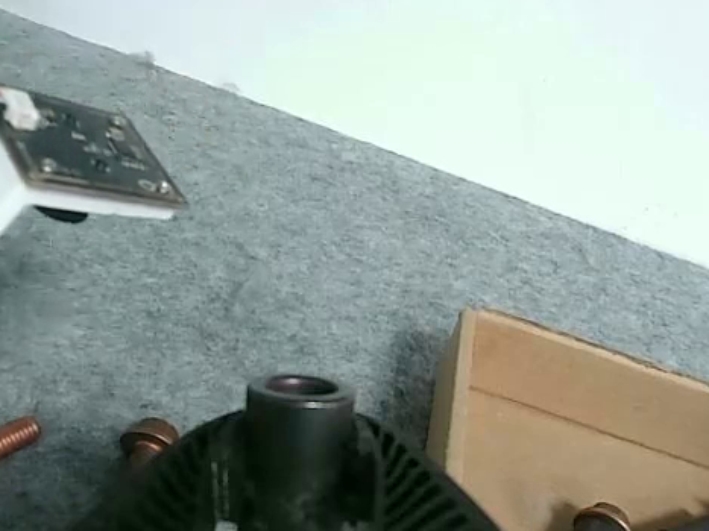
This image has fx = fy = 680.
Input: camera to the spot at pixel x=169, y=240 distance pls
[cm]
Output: 32.7 cm
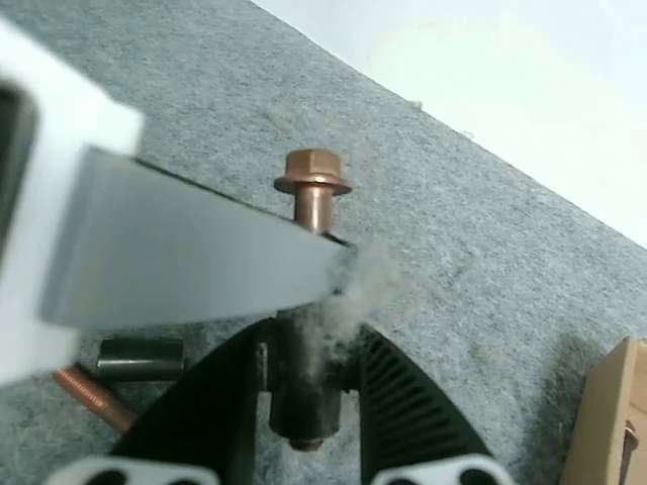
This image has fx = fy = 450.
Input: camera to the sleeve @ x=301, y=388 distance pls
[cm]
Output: 11.3 cm
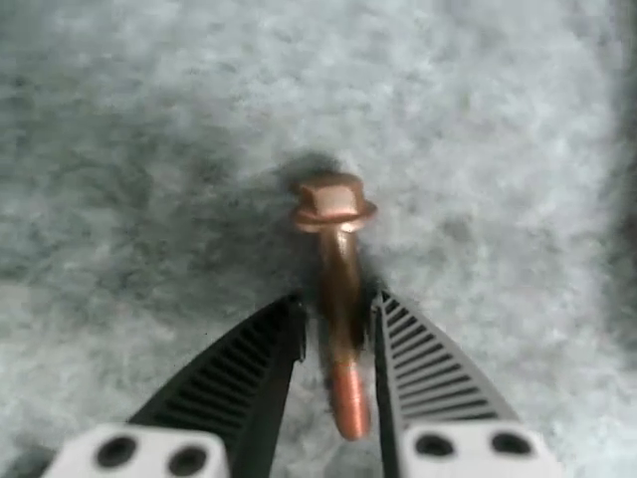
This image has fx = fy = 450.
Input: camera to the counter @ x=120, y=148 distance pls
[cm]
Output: 11.7 cm
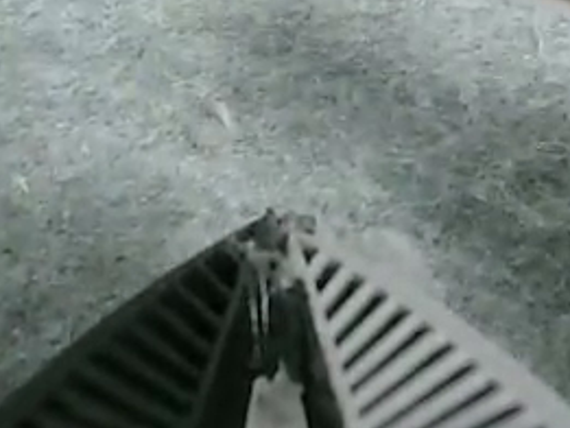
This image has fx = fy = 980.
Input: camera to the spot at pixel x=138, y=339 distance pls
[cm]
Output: 10.9 cm
